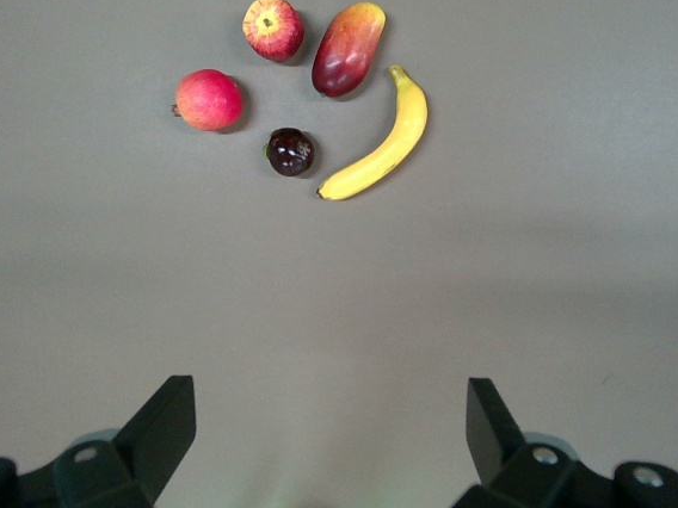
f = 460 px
### The banana closer than 20 cm to the fingertips? (yes/no)
No

